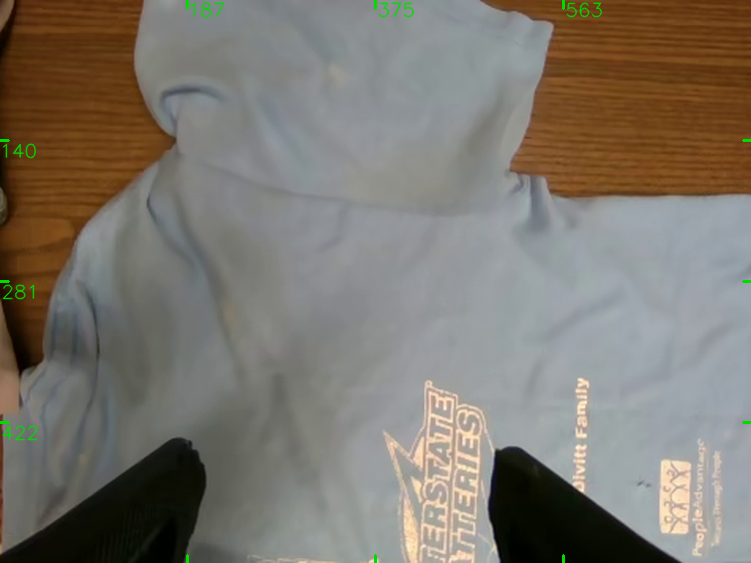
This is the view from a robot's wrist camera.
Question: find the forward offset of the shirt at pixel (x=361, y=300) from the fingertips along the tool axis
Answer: 160 mm.

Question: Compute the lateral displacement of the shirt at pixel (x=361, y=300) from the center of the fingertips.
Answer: Right: 8 mm.

